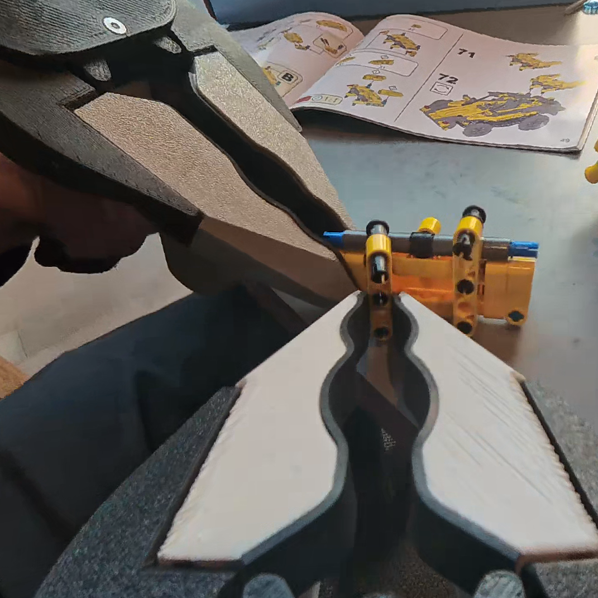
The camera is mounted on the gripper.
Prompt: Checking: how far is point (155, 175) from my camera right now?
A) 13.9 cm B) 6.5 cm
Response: A) 13.9 cm

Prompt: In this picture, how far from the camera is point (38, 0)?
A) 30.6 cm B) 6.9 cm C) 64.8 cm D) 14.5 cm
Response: D) 14.5 cm

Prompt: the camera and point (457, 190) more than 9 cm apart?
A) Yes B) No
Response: A) Yes

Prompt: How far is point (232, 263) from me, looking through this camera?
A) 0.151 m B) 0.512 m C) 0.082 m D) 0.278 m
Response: A) 0.151 m

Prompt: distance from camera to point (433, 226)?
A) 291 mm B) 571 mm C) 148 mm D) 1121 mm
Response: C) 148 mm

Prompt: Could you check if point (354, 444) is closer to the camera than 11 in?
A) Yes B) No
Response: A) Yes

